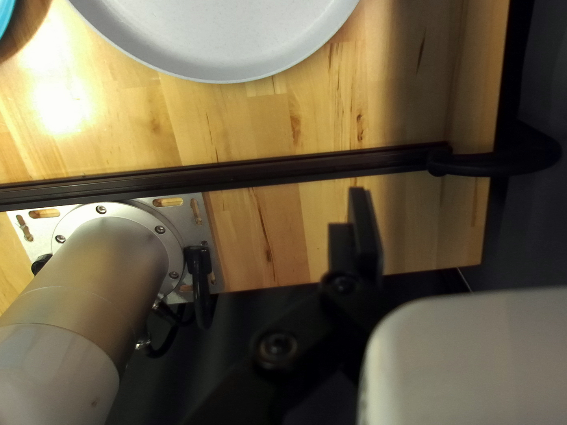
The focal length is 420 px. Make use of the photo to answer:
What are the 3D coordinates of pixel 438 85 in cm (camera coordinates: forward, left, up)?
(35.8, -13.7, 11.3)

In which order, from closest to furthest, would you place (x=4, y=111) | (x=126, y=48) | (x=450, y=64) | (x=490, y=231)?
1. (x=126, y=48)
2. (x=450, y=64)
3. (x=4, y=111)
4. (x=490, y=231)

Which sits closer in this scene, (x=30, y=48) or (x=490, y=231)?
(x=30, y=48)

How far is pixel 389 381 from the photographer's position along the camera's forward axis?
2.57 inches

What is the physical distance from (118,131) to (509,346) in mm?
380

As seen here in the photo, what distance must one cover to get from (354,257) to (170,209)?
33.2 centimetres

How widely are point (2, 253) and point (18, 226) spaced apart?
4.4cm

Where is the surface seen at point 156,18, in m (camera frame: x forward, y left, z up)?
(0.334, 0.098, 0.152)

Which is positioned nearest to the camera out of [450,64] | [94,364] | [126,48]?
[94,364]

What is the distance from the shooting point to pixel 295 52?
334 mm

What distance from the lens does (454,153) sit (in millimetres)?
387

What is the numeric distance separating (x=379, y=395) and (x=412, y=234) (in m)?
0.388

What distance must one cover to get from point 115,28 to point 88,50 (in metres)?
0.040

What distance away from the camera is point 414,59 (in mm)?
349

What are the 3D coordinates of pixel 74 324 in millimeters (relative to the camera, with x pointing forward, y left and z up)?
(294, 140, -76)

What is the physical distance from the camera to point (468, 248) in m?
0.442

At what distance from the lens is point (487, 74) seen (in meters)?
0.353

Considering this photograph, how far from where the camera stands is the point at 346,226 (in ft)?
0.430

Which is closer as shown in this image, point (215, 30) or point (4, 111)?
point (215, 30)

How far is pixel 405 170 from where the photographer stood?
0.378m

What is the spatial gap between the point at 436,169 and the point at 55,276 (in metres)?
0.320

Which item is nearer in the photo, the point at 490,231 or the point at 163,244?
the point at 163,244

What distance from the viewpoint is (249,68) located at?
0.344 metres
